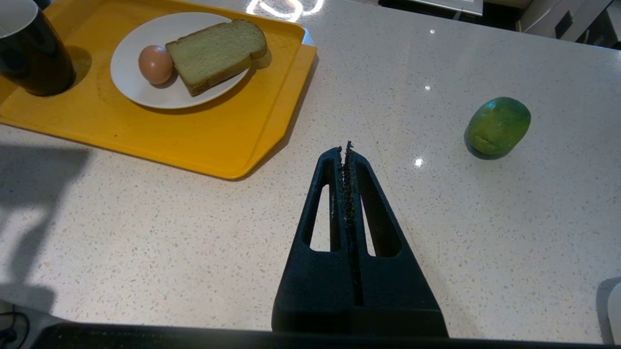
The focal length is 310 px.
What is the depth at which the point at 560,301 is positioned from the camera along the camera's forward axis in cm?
30.7

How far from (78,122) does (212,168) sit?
20.3 centimetres

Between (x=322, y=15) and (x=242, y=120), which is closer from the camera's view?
(x=242, y=120)

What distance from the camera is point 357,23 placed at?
52.0 cm

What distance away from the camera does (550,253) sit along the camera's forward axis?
0.331 metres

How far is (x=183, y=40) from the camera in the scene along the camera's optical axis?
43.9cm

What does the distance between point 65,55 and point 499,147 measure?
0.561m

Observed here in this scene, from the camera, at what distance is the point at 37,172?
1.187 feet

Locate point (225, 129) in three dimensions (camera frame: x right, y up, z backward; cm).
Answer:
(-10.9, 6.0, -39.2)

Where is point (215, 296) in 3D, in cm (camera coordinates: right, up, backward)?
(-9.3, -11.5, -29.7)

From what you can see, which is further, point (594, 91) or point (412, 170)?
point (594, 91)

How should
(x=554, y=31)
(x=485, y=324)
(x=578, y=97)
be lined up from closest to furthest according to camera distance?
(x=485, y=324) → (x=578, y=97) → (x=554, y=31)

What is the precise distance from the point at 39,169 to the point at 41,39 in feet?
0.513

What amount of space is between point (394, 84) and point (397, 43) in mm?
96

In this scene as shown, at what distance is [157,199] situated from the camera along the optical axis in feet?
1.120

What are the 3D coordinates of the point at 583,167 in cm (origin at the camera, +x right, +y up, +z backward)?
(34.7, 1.2, -38.9)

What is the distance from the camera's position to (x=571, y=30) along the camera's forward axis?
129.6 cm

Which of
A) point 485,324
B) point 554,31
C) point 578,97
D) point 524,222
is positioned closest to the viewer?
point 485,324

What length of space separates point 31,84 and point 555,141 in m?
0.687

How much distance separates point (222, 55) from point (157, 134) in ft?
0.443

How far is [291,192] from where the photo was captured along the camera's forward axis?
34.6cm

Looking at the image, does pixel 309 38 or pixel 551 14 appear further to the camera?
pixel 551 14

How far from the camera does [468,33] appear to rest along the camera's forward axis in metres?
0.518
